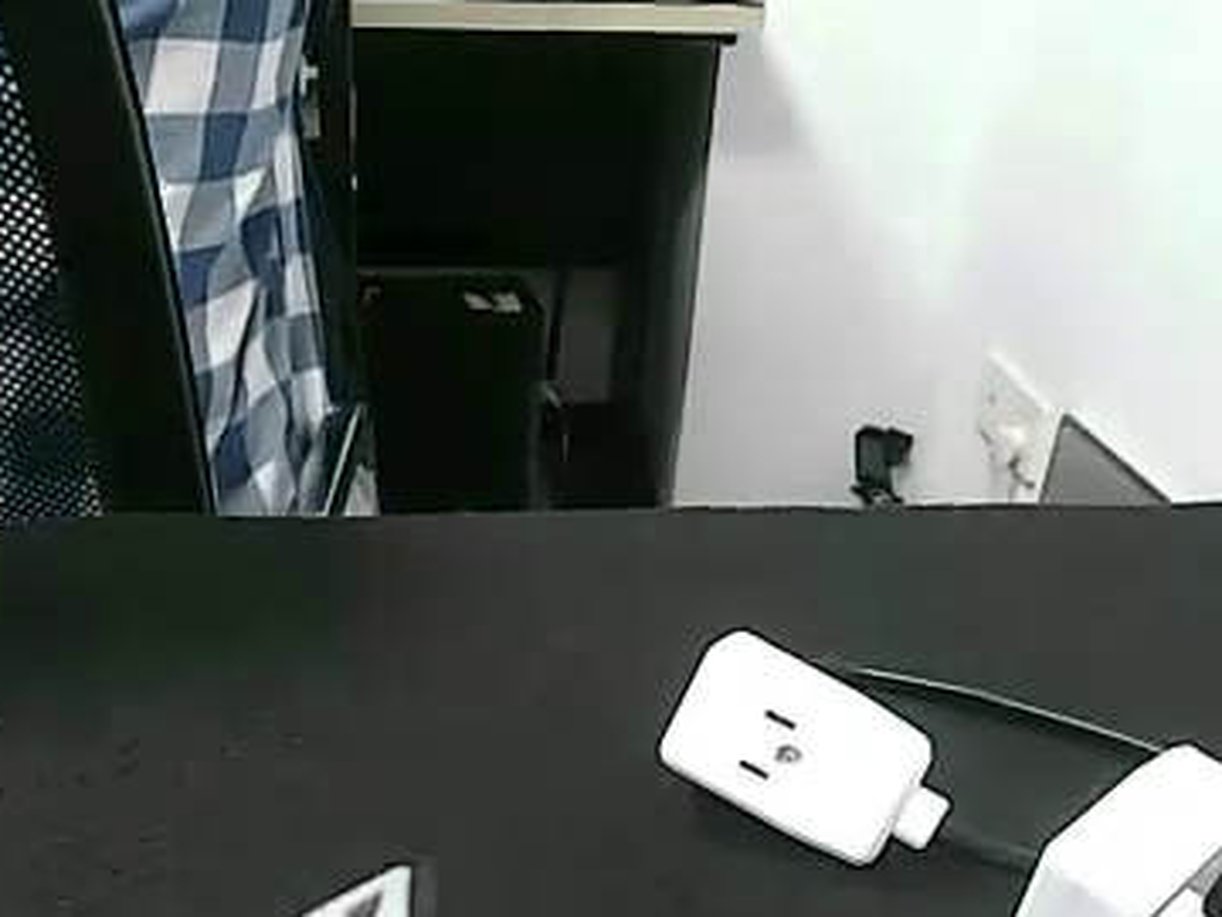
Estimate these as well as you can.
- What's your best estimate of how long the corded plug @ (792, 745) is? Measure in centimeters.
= 5.1
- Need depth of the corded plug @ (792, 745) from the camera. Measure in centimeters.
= 28.4
